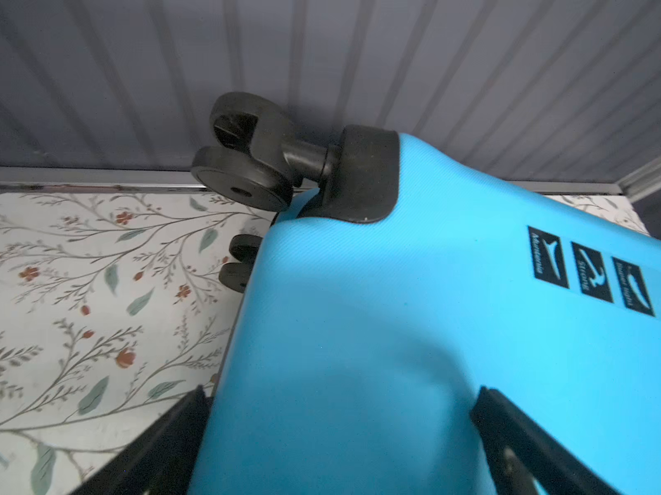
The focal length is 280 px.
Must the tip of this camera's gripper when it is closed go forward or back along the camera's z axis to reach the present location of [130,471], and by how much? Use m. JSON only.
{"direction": "back", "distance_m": 0.029}

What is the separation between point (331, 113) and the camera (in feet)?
1.102

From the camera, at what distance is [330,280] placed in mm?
102

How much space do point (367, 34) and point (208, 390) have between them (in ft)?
1.166

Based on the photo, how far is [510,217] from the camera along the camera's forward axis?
13.3 centimetres

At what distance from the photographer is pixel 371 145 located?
4.97 inches

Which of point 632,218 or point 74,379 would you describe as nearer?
point 74,379

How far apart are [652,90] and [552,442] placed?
53.7cm

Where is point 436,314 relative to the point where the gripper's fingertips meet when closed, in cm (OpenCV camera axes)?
(3.8, -2.7, 1.2)

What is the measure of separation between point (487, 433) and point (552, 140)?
0.502 meters

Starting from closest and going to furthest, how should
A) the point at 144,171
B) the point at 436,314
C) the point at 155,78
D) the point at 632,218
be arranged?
the point at 436,314, the point at 155,78, the point at 144,171, the point at 632,218

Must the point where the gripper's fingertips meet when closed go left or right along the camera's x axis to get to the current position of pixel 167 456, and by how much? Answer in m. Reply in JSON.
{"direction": "left", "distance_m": 0.047}

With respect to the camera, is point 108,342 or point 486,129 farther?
point 486,129

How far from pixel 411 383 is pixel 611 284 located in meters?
0.127

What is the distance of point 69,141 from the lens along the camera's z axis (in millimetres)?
331

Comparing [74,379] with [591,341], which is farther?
[74,379]

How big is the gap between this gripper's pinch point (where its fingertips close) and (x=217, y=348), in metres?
0.238

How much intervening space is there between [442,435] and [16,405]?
0.351 m

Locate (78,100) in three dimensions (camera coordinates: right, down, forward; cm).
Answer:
(-25.1, -13.8, 28.8)

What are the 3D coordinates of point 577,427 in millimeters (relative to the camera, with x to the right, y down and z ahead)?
(99, 67, 106)

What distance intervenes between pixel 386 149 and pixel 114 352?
12.20 inches

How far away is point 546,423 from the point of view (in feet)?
0.339

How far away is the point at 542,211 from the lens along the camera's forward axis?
5.53 inches

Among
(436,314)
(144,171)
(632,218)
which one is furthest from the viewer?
(632,218)

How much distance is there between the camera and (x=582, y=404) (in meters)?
0.110

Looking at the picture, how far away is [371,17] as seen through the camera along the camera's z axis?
0.248m

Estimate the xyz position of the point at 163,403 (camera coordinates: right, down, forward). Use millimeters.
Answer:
(-156, 137, 268)
